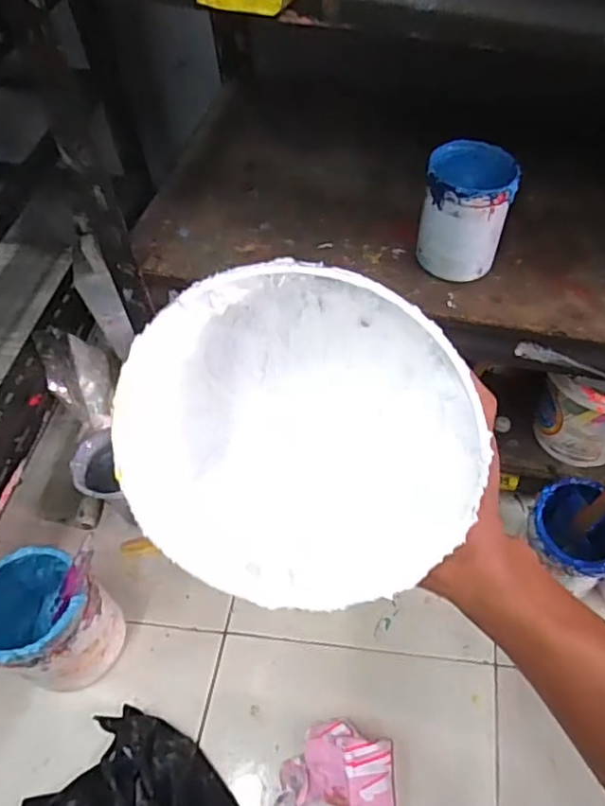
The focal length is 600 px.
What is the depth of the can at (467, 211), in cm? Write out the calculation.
Edges: (484, 142), (438, 278)
True size ≈ 12.5 cm
Size in the image = √((484 − 438)² + (278 − 142)²) = 144 px
Distance from the camera = focal length × true size / size in the image = 600 × 12.5 / 144 = 52.1 cm
